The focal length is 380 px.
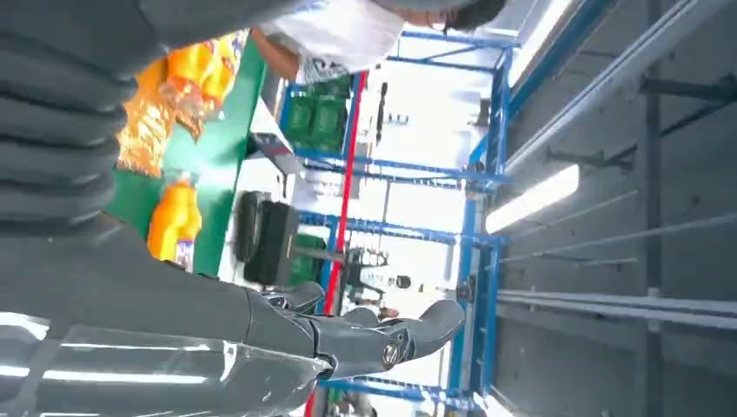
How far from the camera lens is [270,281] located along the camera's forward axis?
1045mm

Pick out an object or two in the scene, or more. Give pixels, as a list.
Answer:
- lone bottle (174, 224)
